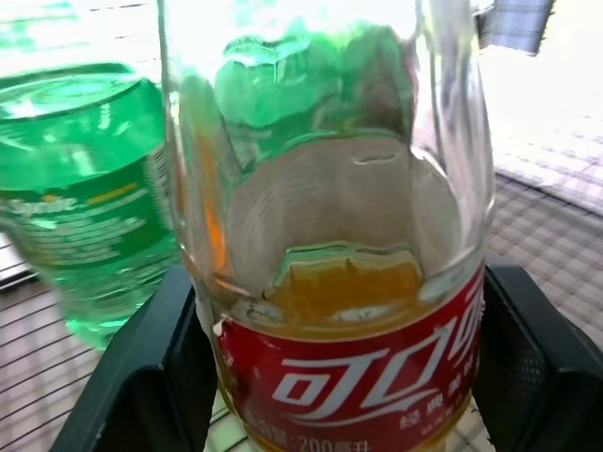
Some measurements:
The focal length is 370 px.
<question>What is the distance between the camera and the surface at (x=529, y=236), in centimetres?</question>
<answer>~24.9 cm</answer>
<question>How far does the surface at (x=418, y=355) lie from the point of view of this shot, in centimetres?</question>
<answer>~5.6 cm</answer>
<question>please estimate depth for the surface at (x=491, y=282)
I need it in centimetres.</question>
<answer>~6.9 cm</answer>
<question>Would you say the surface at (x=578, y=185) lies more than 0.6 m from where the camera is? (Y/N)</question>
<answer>N</answer>
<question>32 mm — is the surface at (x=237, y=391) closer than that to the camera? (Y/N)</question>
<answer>N</answer>
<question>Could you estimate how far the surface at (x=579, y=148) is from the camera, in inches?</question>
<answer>~12.8 in</answer>
